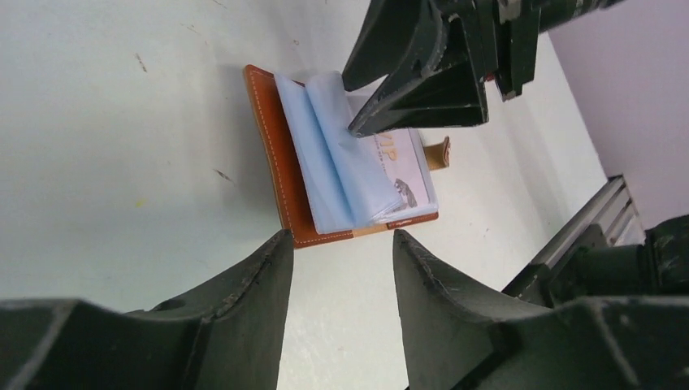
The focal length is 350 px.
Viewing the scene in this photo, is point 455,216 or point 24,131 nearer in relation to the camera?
point 24,131

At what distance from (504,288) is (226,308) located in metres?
0.317

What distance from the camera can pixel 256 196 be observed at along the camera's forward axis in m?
0.201

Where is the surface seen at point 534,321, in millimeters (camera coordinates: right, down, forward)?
(23, 15, 42)

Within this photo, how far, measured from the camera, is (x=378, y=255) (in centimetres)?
24.4

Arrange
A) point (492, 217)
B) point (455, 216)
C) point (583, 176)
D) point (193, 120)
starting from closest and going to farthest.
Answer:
point (193, 120), point (455, 216), point (492, 217), point (583, 176)

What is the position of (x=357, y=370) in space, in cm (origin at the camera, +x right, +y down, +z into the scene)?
(0.7, 10.7, 21.2)

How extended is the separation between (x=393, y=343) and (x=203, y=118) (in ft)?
0.607

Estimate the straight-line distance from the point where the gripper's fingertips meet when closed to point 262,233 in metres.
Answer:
0.067

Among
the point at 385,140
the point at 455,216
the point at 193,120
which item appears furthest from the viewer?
the point at 455,216

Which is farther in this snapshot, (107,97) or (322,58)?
(322,58)

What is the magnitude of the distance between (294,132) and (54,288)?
0.417 feet

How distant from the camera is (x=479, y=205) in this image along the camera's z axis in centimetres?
33.3

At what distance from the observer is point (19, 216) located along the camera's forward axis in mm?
139

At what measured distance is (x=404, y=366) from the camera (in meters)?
0.234

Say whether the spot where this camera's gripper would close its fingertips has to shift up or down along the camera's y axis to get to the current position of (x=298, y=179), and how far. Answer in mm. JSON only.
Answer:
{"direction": "up", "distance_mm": 27}

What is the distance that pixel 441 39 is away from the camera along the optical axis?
0.130 m

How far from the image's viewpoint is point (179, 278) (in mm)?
167

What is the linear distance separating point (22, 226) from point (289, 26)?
0.635ft

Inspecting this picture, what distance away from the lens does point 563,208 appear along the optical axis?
444mm

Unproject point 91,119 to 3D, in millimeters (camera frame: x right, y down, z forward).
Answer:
(-119, -36, 161)

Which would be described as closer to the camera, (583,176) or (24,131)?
(24,131)

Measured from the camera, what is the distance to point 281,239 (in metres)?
0.130

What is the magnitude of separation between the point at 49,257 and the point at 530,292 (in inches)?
14.67

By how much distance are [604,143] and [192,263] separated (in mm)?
716

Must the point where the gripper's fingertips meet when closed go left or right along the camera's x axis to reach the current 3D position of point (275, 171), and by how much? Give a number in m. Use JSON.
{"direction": "left", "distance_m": 0.035}

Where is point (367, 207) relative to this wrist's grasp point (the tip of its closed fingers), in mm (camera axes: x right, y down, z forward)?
(14, -11, 53)
